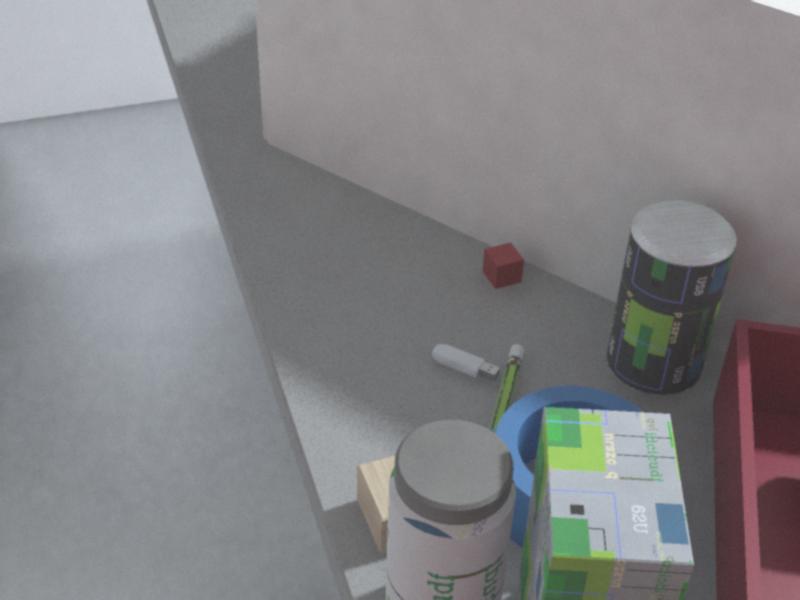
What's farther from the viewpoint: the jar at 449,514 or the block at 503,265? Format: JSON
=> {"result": "block"}
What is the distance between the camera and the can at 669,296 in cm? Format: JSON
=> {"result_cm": 75.1}
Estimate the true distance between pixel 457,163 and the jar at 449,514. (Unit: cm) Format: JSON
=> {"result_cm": 39.3}
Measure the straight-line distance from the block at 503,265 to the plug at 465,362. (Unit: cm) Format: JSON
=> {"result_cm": 9.7}
